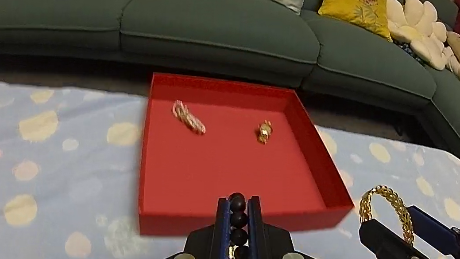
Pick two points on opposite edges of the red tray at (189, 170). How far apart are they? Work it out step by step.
Physical size ≈ 25.3 cm
Opposite edges: (141, 154), (330, 158)
Apparent size = √((330 − 141)² + (158 − 154)²) = 189 px
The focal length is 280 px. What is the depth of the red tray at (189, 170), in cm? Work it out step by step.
Distance = focal length × physical size ÷ apparent size = 280 × 25.3 ÷ 189 = 37.5 cm
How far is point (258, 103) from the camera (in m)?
0.468
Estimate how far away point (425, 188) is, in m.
0.445
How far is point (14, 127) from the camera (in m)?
0.297
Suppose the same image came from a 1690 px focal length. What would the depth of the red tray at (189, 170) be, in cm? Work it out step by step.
Distance = focal length × physical size ÷ apparent size = 1690 × 25.3 ÷ 189 = 226.2 cm
